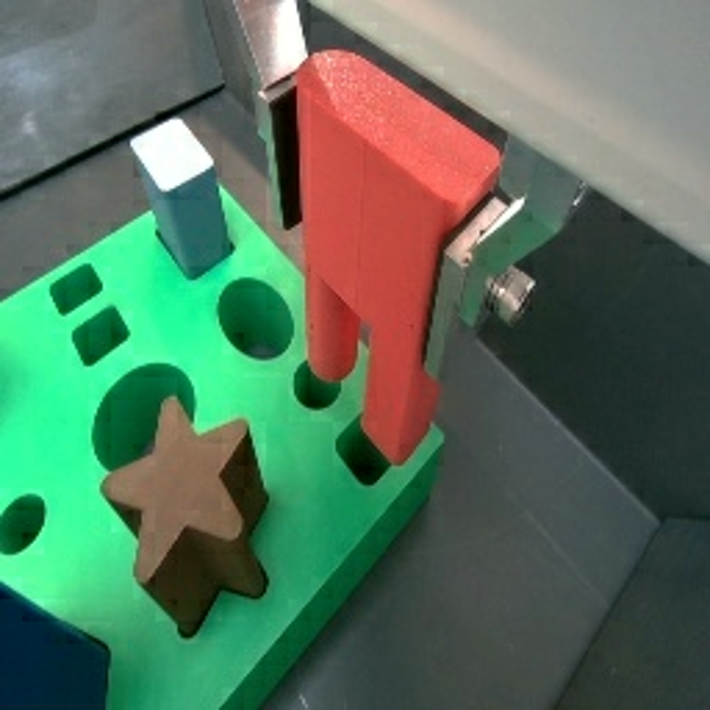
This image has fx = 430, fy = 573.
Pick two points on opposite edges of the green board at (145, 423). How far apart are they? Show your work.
Real size ≈ 23.3 cm
Opposite edges: (28, 289), (322, 625)
Size in pixels = sqrt((322 - 28)^2 + (625 - 289)^2) = 446 px
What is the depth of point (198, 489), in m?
0.151
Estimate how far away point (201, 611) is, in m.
0.175
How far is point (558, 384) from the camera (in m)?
0.273
